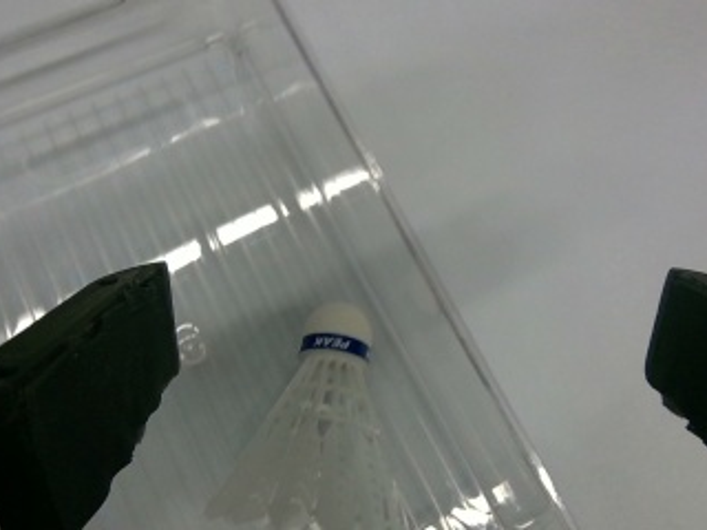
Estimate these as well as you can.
Input: In this photo, does the white shuttlecock seen at column 325, row 427 lie less than 40 cm from the point the shot was taken from? (Y/N)
Output: Y
Input: In this photo, does the spot at column 591, row 411 lie less than 10 cm from the point the shot was taken from? (Y/N)
Output: N
Input: In this photo, does the spot at column 582, row 502 lie less than 36 cm from the point the shot was taken from? (Y/N)
Output: Y
Input: In this photo, does the spot at column 619, row 171 lie less than 40 cm from the point the shot was taken from? (Y/N)
Output: Y
Input: In this photo, does the spot at column 341, row 191 lie less than 11 cm from the point the shot was taken from? (Y/N)
Output: N
Input: In this photo, does the spot at column 606, row 206 lie less than 9.4 cm from the point the shot was taken from? (Y/N)
Output: N
Input: How far is the spot at column 252, row 164 from me, looking through this camera in centimetres?
Output: roughly 20.9 cm
